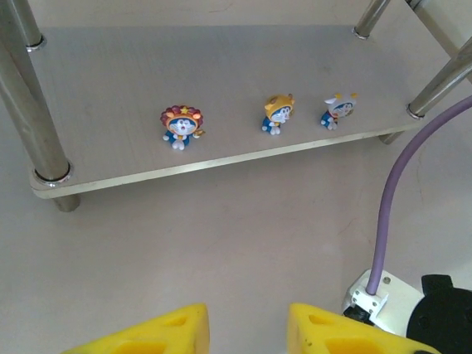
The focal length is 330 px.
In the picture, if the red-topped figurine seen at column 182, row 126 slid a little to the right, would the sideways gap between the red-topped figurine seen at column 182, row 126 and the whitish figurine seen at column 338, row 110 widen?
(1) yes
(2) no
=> (2) no
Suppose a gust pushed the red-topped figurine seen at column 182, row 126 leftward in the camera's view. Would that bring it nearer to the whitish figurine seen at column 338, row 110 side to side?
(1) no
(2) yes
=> (1) no
